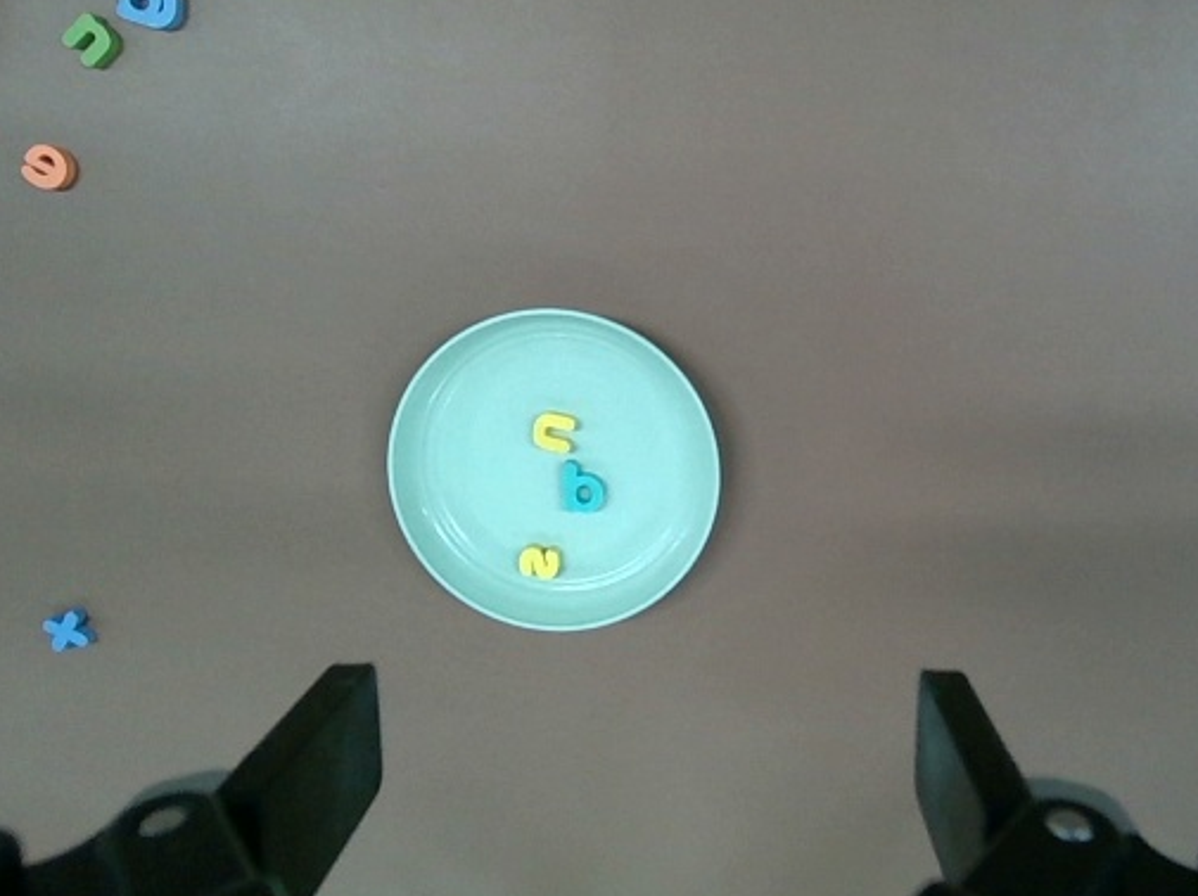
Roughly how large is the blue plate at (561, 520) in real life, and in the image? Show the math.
True span ~ 19.7 cm
Edge pixels: (390, 470), (717, 470)
Apparent span = 717 - 390 = 327 px
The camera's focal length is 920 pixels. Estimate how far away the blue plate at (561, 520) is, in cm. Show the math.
Depth = focal length * true span / apparent span = 920 * 19.7 / 327 = 55.4 cm
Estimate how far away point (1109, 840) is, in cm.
10.2
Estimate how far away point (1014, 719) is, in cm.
59.2
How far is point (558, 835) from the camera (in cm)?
61.6
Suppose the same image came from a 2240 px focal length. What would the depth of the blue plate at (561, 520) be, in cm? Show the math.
Depth = focal length * true span / apparent span = 2240 * 19.7 / 327 = 134.9 cm
